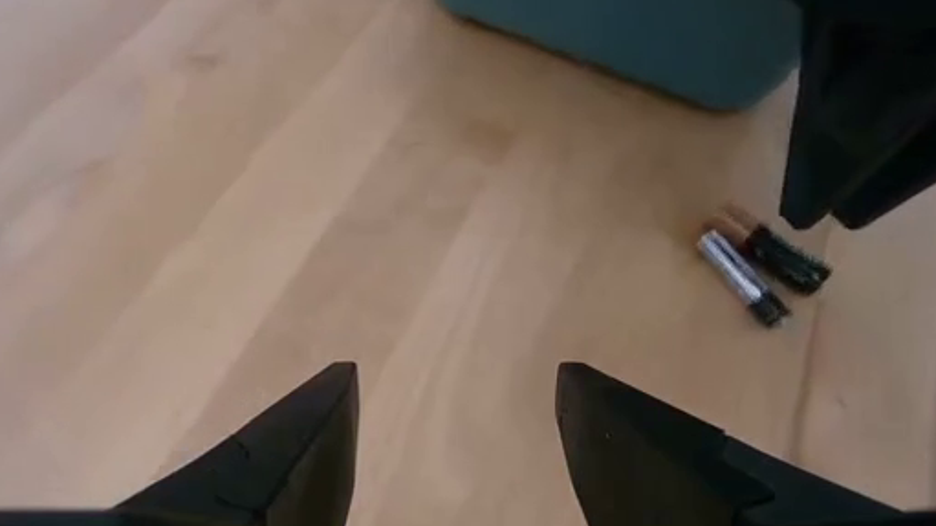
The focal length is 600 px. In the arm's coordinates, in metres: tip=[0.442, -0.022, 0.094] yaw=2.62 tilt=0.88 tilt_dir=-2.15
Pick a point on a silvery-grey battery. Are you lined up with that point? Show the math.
Silvery-grey battery: pixel (720, 253)
Spot straight below the gripper: (423, 495)
Error right in the image ≈ 0.118 m
Error up in the image ≈ 0.092 m
Image right, in the arm's axes = (cos(yaw), sin(yaw)) = (cos(2.62), sin(2.62)) = (-0.867, 0.498)
Image up, in the arm's axes = (-sin(yaw), cos(yaw)) = (-0.498, -0.867)
Move = error right · image right + error up · image up = 0.118 · (-0.867, 0.498) + 0.092 · (-0.498, -0.867) = (-0.148, -0.021) m
New position = tip + move = (0.442, -0.022) + (-0.148, -0.021) = (0.294, -0.043) m
Length of the move = √((-0.148)² + (-0.021)²) = 0.149 m
Lined up (within 0.02 m)? 0.149 ≥ 0.02, so no
